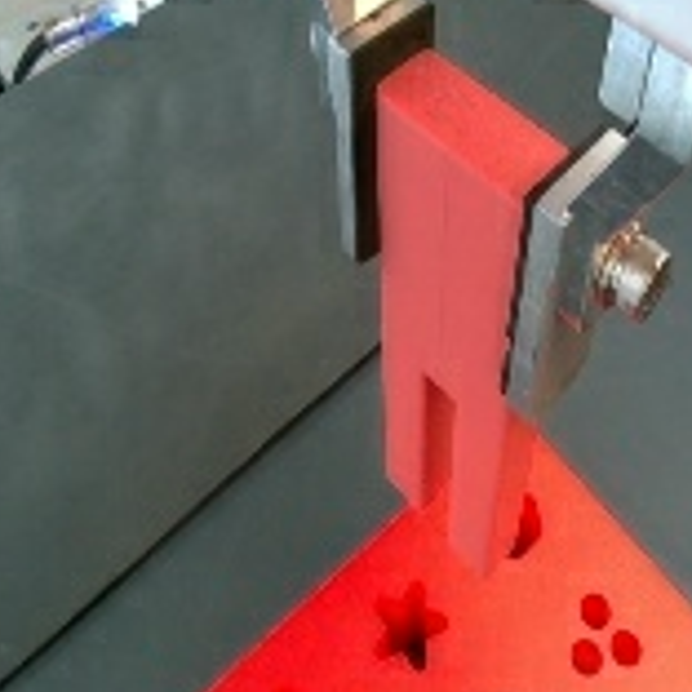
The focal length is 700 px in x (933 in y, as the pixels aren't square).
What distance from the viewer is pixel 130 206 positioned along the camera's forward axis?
0.426 m

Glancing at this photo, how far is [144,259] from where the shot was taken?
0.430 metres

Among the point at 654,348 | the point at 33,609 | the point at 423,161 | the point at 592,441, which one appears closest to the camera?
the point at 423,161

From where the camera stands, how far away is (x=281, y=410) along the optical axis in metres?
0.462

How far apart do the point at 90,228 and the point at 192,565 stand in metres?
0.159

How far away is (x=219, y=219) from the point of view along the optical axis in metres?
0.447

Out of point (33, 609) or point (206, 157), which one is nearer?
point (33, 609)

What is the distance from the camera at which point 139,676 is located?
1.290 feet

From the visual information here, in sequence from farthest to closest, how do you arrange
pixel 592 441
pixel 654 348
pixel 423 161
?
pixel 654 348 > pixel 592 441 > pixel 423 161

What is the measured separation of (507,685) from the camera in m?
0.316

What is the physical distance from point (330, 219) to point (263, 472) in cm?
13.4

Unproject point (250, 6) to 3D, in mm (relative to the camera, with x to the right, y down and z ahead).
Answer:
(-57, -155, 449)

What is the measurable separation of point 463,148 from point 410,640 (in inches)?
10.75

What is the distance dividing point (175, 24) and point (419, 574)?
0.913 feet

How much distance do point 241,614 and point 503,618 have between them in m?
0.157

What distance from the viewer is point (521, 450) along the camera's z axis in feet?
0.514

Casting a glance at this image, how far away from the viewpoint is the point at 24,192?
40.2 centimetres

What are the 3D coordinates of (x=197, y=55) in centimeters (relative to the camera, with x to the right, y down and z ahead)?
(-8.7, -12.9, 43.8)

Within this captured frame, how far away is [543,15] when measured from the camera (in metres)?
0.535

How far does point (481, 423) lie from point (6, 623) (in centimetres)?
34.1

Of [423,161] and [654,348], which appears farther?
[654,348]

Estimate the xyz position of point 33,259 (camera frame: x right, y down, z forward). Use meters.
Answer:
(-0.171, -0.034, 0.404)
